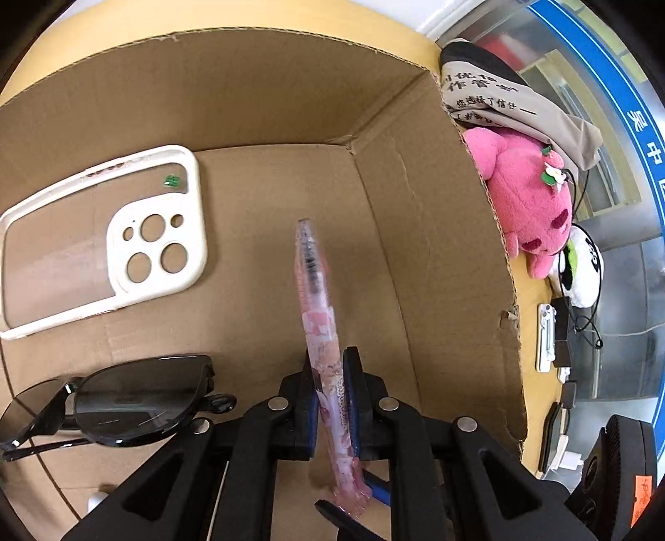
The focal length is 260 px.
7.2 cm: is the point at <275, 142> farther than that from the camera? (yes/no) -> yes
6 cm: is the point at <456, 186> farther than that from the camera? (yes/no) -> yes
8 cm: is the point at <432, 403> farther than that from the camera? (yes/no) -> yes
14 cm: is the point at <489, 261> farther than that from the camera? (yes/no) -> no
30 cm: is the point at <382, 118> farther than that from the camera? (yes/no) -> no
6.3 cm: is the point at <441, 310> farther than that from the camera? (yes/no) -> yes
